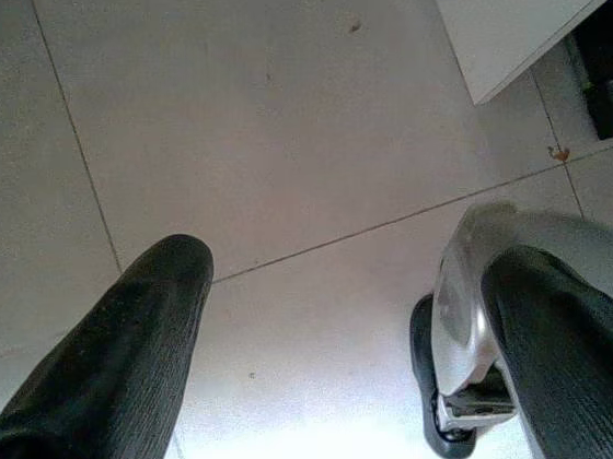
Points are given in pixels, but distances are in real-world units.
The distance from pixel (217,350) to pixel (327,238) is 192 millimeters.
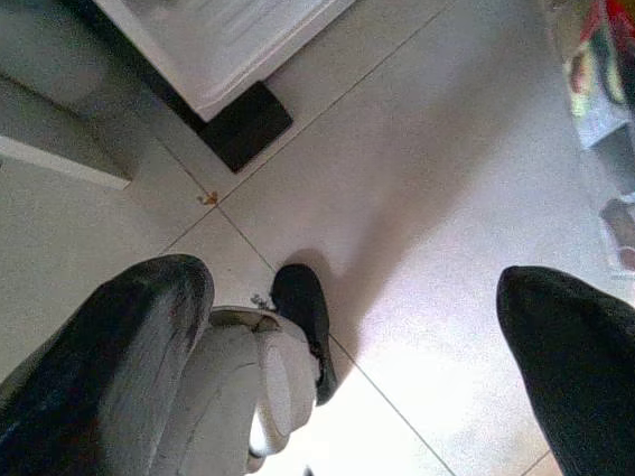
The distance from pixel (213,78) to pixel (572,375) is 560 millimeters.
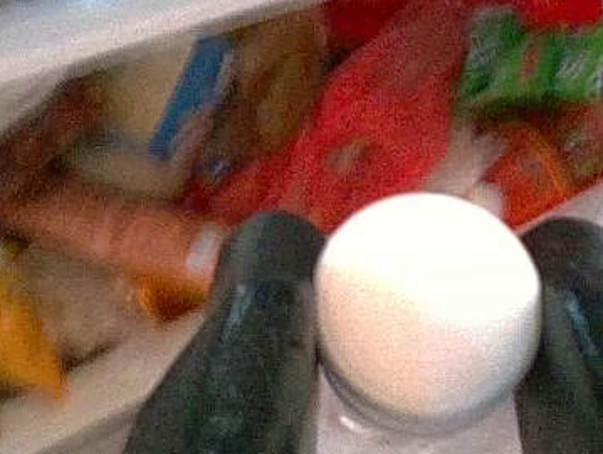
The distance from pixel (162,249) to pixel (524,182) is 207 millimeters.
